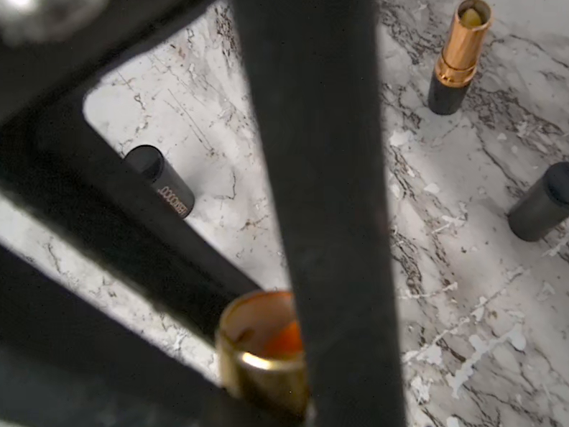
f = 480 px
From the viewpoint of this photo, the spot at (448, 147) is 25.3 cm away.
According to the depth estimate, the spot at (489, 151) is 24.9 cm from the camera.
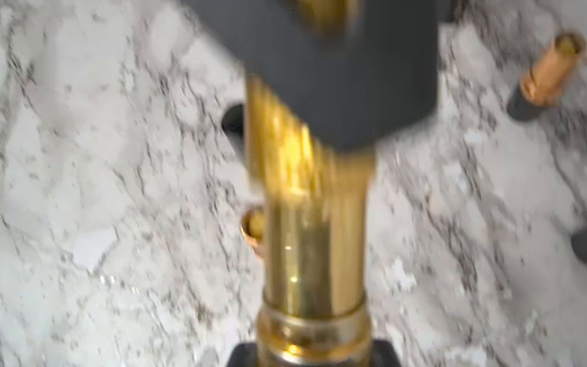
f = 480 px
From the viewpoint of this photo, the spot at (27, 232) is 28.1 cm away.
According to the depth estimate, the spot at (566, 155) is 26.4 cm from the camera.
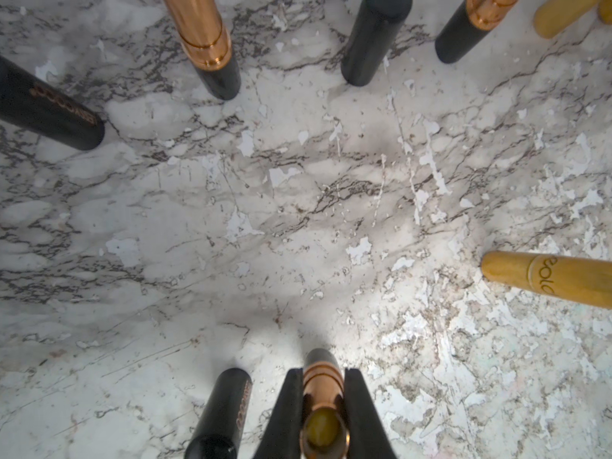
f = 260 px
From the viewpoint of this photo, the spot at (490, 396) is 15.5 cm away.
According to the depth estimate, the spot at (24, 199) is 13.4 cm from the camera.
